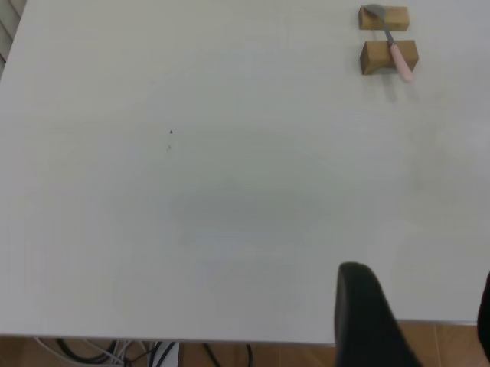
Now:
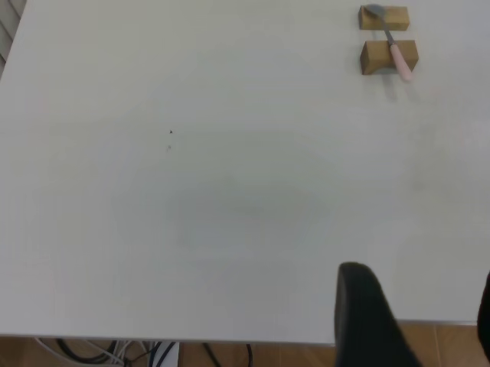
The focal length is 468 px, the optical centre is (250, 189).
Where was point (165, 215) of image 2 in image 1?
[165, 215]
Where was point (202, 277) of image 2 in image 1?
[201, 277]
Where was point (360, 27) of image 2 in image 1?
[360, 27]
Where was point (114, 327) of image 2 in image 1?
[113, 327]
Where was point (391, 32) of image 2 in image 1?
[391, 32]
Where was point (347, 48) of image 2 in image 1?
[347, 48]
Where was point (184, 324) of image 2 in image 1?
[183, 324]
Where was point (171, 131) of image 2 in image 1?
[170, 131]
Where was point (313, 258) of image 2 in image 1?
[312, 258]
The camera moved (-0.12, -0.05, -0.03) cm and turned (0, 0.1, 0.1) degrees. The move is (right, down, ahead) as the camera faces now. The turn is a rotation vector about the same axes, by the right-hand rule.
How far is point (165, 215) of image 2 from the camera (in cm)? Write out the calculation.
Match in image 1: (165, 215)
Lens distortion: small
With the camera's turn undone = (165, 215) rotated by (0, -0.1, -0.1) degrees = (164, 215)
Parallax in x = 164 − 165 = -1 px, too small to triangulate
Depth ≈ 50.2 cm
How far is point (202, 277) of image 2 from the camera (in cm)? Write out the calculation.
Match in image 1: (201, 277)
Lens distortion: small
With the camera's turn undone = (201, 277) rotated by (0, -0.1, -0.1) degrees = (200, 277)
Parallax in x = 200 − 202 = -2 px, too small to triangulate
Depth ≈ 47.4 cm
